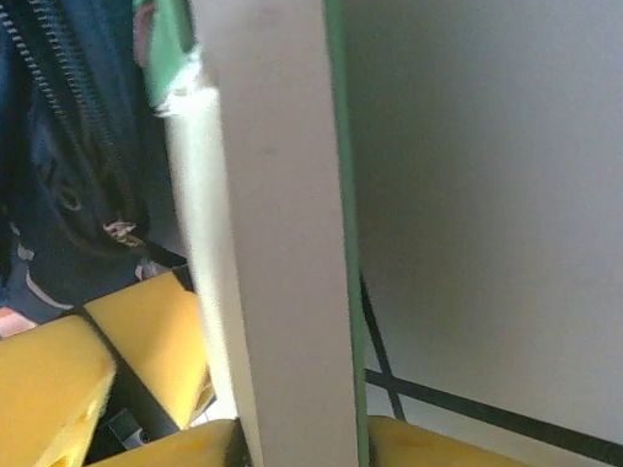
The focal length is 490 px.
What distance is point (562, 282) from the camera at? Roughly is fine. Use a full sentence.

The range from the camera to point (562, 282) is 6 cm.

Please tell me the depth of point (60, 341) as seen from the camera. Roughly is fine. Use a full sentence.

The estimated depth of point (60, 341) from the camera is 10 cm.

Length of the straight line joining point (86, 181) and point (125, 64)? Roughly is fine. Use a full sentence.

The real-world distance between point (86, 181) and point (125, 64) is approximately 5 cm.

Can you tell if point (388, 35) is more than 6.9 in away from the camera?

no

